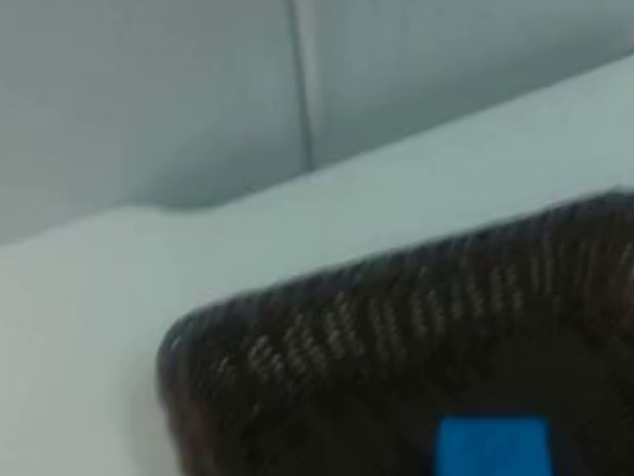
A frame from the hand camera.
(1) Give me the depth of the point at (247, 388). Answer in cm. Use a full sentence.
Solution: Relative to the camera, the point at (247, 388) sits at a depth of 54.5 centimetres.
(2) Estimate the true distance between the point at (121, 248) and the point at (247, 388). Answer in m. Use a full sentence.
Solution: Measured point to point, the point at (121, 248) and the point at (247, 388) are 0.155 metres apart.
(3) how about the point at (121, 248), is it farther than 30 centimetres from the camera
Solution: yes
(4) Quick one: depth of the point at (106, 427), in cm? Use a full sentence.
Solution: The point at (106, 427) lies at roughly 56.8 centimetres from the camera.
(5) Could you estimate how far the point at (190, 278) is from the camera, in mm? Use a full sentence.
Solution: The distance from the camera to the point at (190, 278) is 633 millimetres.
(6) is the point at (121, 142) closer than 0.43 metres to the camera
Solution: no
